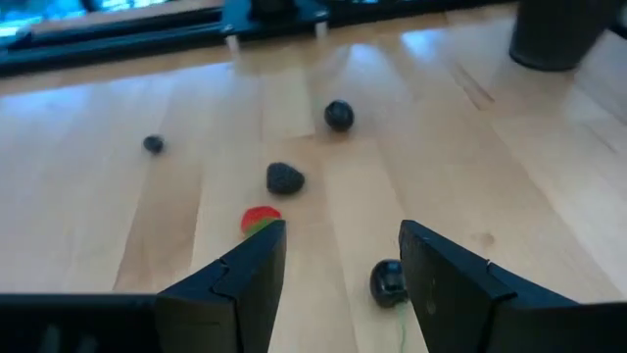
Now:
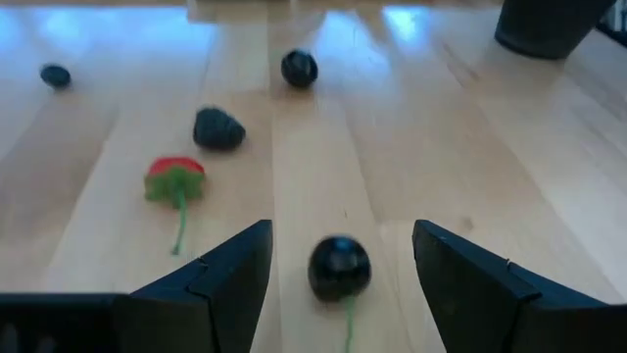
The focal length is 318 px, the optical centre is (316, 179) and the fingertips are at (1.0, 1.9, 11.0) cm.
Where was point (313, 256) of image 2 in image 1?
[372, 276]
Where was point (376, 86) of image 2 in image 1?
[404, 120]
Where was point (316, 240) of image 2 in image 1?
[374, 264]
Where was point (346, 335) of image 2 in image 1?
[401, 337]
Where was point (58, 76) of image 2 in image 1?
[155, 144]
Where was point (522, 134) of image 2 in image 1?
[534, 151]
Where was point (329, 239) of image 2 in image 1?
[383, 263]
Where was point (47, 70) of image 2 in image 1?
[147, 140]
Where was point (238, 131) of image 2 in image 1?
[299, 177]
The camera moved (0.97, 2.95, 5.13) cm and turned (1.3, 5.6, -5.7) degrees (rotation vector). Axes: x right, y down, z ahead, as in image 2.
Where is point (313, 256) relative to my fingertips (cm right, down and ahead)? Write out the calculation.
In image 1: (372, 276)
Lens distortion: small
With the camera's turn undone = (372, 276) rotated by (-1.3, -5.6, 5.7) degrees = (331, 286)
Shift in y = 286 − 256 = 30 px
Pixels from centre = 286 − 179 = 107 px
Depth = (focal length × move down − pixels from centre × move ahead) ÷ shift = (318 × 2.95 − 107 × 5.13) ÷ 30 = (938.1 − 548.91) ÷ 30 = 389.19 ÷ 30 = 13.0 cm
Right of the camera = (x − centre x) × depth ÷ focal length = (313 − 316) × 13.0 ÷ 318 = -0.1 cm
Down from the camera = (y − centre y) × depth ÷ focal length = (256 − 179) × 13.0 ÷ 318 = 3.1 cm
From the fingertips = (right, down, depth) − fingertips = (-0.1, 3.1, 13.0) − (1.0, 1.9, 11.0) = (-1.1, 1.2, 2.0) cm
Would the fingertips close on that exact spot? no
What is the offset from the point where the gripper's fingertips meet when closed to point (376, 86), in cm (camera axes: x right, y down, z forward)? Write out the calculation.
In image 1: (404, 120)
Lens distortion: small
With the camera's turn undone = (404, 120) rotated by (-1.3, -5.6, 5.7) degrees = (376, 136)
Shift in y = 136 − 86 = 50 px
Pixels from centre = 136 − 179 = -43 px
Depth = (focal length × move down − pixels from centre × move ahead) ÷ shift = (318 × 2.95 − (-43) × 5.13) ÷ 50 = (938.1 − (-220.59)) ÷ 50 = 1158.69 ÷ 50 = 23.2 cm
Right of the camera = (x − centre x) × depth ÷ focal length = (376 − 316) × 23.2 ÷ 318 = 4.4 cm
Down from the camera = (y − centre y) × depth ÷ focal length = (86 − 179) × 23.2 ÷ 318 = -6.8 cm
From the fingertips = (right, down, depth) − fingertips = (4.4, -6.8, 23.2) − (1.0, 1.9, 11.0) = (3.4, -8.7, 12.2) cm
Would the fingertips close on that exact spot? no
